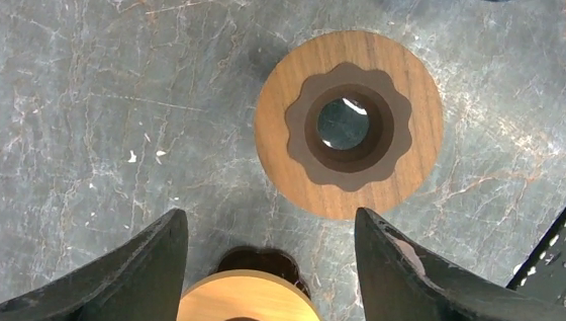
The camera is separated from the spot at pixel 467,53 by 362 mm.
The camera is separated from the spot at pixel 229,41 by 360 mm.
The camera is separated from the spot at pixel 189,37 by 360 mm.
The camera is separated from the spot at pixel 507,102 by 370 mm.
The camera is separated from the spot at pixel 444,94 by 369 mm.
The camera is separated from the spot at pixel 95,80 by 366 mm.
